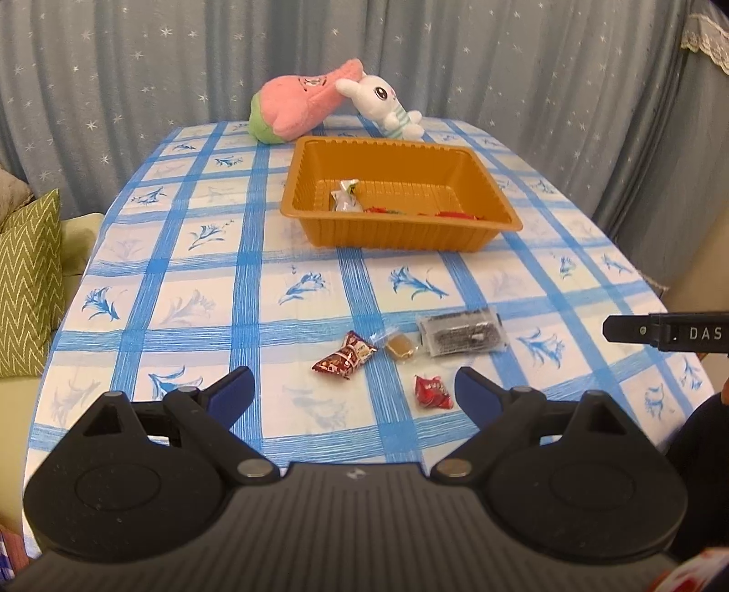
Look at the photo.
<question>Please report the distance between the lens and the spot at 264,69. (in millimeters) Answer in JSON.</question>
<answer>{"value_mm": 726}</answer>
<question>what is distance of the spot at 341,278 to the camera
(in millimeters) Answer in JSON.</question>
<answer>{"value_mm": 365}</answer>
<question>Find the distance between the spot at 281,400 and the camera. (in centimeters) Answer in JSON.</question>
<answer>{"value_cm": 25.9}</answer>
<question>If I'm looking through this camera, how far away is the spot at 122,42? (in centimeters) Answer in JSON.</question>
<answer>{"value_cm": 52.7}</answer>
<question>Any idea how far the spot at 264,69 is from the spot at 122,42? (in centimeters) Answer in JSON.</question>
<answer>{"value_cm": 40.6}</answer>
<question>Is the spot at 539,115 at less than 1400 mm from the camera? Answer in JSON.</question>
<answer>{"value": true}</answer>
